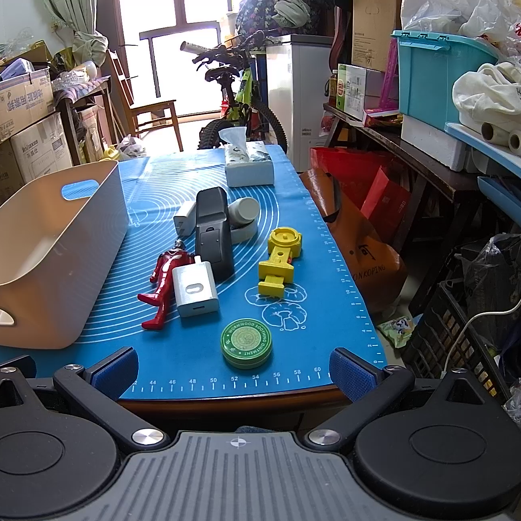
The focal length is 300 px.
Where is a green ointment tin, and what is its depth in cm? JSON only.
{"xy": [247, 343], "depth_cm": 27.9}
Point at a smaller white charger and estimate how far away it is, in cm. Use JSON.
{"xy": [184, 219], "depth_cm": 43.4}
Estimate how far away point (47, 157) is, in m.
1.045
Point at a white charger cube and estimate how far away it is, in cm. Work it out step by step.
Position in the image: (196, 295)
Endpoints: (190, 264), (200, 314)
Size in the image = sqrt((200 - 190)**2 + (314 - 264)**2) = 51 px
Real size ~ 5.8 cm
Depth = focal length * real size / size in the image = 300 * 5.8 / 51 = 34.1 cm
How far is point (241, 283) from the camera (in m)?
0.369
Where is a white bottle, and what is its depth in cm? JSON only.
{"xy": [244, 209], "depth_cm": 40.3}
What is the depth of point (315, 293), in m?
0.348
